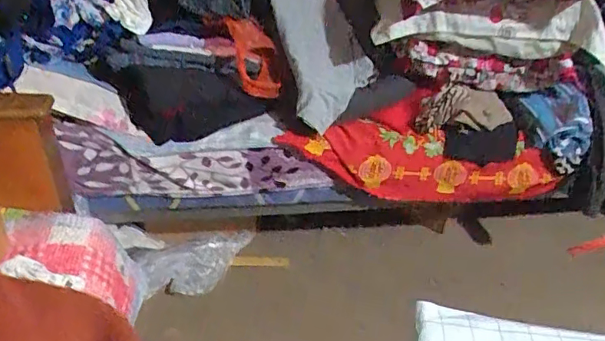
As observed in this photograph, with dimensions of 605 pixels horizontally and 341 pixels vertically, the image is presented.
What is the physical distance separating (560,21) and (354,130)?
0.47 m

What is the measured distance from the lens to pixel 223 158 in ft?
3.27

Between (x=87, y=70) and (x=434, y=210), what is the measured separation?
93.9 cm

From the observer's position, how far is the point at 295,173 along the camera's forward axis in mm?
1069

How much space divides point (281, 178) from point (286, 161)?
4.0cm

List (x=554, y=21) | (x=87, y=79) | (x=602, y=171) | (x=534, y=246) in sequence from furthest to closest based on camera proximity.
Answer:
(x=534, y=246) → (x=602, y=171) → (x=554, y=21) → (x=87, y=79)

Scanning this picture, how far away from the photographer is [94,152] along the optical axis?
3.138ft

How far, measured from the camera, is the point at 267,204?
3.595 ft

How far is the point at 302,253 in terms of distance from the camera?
1304mm

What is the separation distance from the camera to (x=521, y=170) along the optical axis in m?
1.10

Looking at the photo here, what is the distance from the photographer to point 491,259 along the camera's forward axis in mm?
1539

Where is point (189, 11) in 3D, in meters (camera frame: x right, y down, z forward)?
(-0.232, -0.326, 1.045)

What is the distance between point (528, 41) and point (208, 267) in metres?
0.84

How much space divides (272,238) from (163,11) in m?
0.61

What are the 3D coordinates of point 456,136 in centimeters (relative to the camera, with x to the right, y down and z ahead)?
(33.8, -7.5, 112.2)

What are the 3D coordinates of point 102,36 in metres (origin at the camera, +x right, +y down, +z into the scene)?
(-0.376, -0.252, 0.961)

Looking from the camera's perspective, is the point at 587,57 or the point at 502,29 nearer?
the point at 502,29

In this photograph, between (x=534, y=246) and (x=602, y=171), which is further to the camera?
(x=534, y=246)

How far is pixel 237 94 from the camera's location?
3.337ft

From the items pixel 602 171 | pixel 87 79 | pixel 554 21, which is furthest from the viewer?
pixel 602 171

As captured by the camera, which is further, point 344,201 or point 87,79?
point 344,201

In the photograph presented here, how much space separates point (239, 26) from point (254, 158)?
0.847 ft

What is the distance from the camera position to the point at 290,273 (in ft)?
4.13
